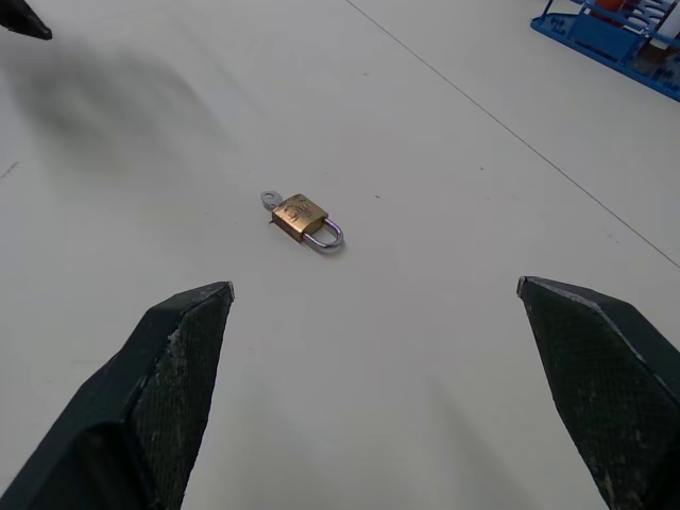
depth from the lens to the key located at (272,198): 246mm
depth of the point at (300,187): 257mm
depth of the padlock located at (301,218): 232mm
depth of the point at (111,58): 305mm
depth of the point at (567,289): 86mm
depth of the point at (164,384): 66mm
